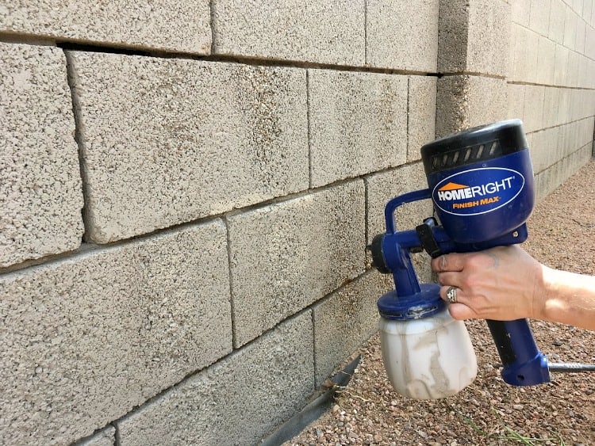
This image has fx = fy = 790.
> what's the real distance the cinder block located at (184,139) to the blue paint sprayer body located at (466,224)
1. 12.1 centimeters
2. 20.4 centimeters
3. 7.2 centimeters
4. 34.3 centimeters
4
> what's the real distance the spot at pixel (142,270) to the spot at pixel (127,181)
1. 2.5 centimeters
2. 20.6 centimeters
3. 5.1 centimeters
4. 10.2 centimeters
4
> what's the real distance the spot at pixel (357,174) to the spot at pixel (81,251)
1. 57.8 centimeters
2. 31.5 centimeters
1
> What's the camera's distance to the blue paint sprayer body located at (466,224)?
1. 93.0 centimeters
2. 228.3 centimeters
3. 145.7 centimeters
1
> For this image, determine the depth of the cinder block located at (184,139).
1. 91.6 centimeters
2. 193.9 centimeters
1
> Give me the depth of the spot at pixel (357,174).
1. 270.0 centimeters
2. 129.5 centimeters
2
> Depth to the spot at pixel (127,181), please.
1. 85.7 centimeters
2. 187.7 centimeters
1
